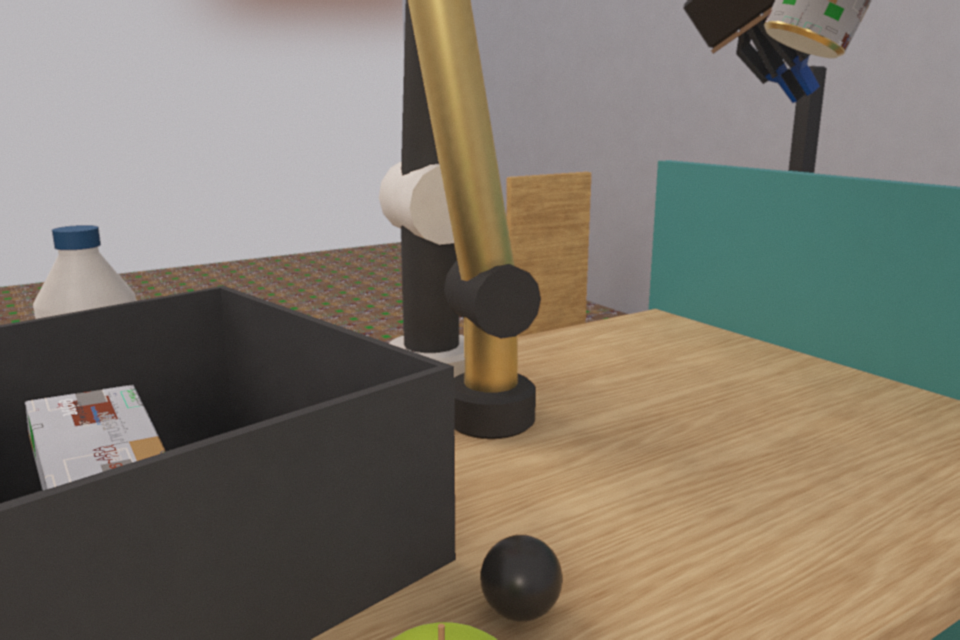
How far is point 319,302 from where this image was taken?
403.4 centimetres

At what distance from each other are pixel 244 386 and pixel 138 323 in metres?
0.09

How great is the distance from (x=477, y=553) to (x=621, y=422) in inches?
8.90

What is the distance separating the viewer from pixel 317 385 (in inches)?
20.38

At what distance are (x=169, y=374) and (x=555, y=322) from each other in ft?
8.73

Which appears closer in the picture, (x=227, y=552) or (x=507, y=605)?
(x=227, y=552)

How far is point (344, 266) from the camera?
4.88m

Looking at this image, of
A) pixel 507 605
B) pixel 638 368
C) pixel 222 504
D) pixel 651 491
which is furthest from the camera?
pixel 638 368

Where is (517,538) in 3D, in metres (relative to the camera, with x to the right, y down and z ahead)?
(0.019, 0.112, 0.400)

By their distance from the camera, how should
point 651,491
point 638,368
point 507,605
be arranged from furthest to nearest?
point 638,368, point 651,491, point 507,605

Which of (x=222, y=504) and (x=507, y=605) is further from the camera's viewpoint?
(x=507, y=605)

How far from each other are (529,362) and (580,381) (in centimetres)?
7.1

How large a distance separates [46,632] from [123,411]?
0.524 ft

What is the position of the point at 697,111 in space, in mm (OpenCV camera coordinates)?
(915, -877, 3284)

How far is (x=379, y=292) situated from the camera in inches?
166.86

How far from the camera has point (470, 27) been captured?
53.6cm

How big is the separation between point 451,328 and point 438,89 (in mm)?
238

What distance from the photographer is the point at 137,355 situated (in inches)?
21.94

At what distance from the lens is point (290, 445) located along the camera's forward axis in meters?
0.36

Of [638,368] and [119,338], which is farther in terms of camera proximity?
[638,368]

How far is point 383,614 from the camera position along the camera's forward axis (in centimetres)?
40.8

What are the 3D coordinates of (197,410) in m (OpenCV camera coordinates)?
(-0.217, 0.069, 0.599)

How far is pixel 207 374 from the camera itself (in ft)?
1.97
